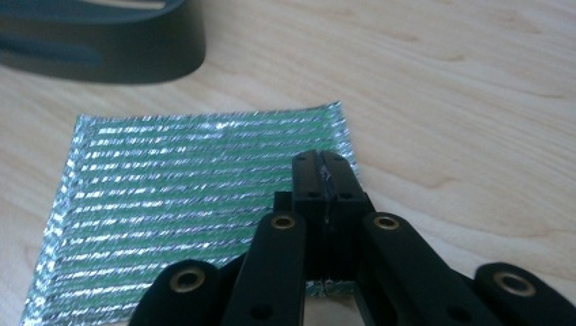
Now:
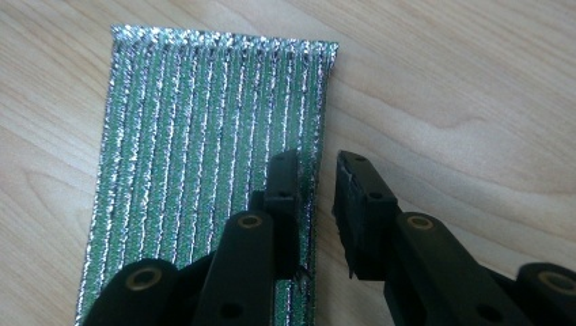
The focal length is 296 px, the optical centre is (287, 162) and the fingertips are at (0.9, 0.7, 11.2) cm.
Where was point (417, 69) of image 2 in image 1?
[399, 144]
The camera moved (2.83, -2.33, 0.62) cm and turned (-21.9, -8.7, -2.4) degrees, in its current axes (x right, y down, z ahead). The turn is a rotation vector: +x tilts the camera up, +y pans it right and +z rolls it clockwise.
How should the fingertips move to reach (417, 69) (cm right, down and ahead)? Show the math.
Match in image 1: (399, 144)
Lens distortion: small
Without the rotation = (399, 144) rotated by (21.9, 8.7, 2.4) degrees = (474, 22)
Disparity in x = 474 - 417 = 57 px
Pixels from centre = 474 - 287 = 187 px
Depth = (focal length × move right - pixels from centre × move ahead) / disparity = (296 × 2.83 - 187 × 0.62) / 57 = (837.68 - 115.94) / 57 = 721.74 / 57 = 12.7 cm
Right of the camera = (x - centre x) × depth / focal length = (417 - 287) × 12.7 / 296 = 5.6 cm
Down from the camera = (y - centre y) × depth / focal length = (69 - 162) × 12.7 / 296 = -4.0 cm
Offset = (right, down, depth) - fingertips = (5.6, -4.0, 12.7) - (0.9, 0.7, 11.2) = (4.7, -4.7, 1.5) cm
Between the fingers? no
